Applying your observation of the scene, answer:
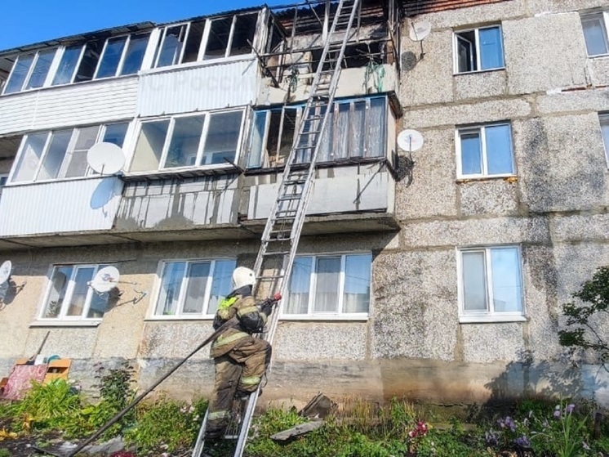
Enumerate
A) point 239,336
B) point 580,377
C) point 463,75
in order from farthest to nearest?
1. point 463,75
2. point 580,377
3. point 239,336

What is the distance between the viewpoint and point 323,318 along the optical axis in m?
8.49

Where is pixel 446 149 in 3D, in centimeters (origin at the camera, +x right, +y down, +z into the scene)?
(285, -159, 918)

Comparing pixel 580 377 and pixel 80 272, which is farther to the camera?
pixel 80 272

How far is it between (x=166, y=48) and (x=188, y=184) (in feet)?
13.9

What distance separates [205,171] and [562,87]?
721 centimetres

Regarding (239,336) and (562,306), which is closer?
(239,336)

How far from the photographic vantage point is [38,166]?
35.7 ft

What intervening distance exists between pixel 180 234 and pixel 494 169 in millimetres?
6345

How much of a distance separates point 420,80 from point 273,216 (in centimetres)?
517

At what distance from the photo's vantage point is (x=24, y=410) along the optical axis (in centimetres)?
841

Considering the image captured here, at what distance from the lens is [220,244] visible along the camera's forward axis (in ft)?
31.8

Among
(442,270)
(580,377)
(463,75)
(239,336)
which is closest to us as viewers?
(239,336)

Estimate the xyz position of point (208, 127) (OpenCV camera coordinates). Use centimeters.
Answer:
(-207, -216, 988)

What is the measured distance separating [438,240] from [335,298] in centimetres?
220

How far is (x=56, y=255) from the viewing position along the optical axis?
10.9 metres

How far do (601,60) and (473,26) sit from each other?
2754 mm

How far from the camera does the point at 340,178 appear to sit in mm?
8539

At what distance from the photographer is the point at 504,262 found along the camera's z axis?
8094 mm

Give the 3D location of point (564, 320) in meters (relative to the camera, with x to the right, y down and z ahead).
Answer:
(4.16, 1.48, 7.33)

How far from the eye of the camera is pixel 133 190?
9.69 meters

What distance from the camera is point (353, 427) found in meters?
6.98
